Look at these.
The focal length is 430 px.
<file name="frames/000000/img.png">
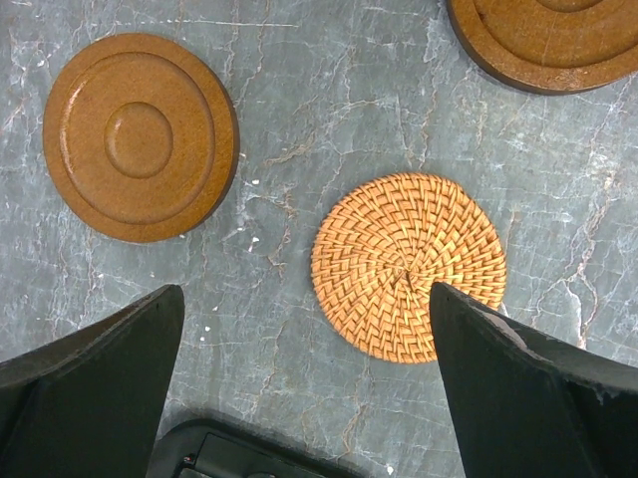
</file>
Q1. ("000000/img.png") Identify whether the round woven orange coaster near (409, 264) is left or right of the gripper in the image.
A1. right

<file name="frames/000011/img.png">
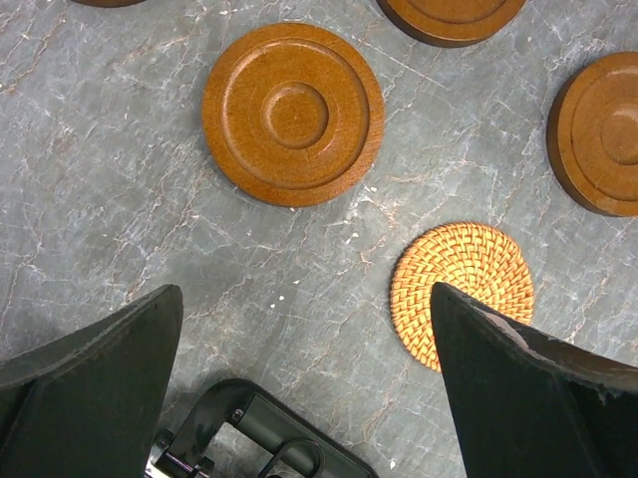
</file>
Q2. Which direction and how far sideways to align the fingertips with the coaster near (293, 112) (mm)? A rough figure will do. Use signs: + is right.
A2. -7

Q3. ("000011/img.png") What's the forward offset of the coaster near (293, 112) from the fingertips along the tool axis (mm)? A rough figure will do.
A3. 146

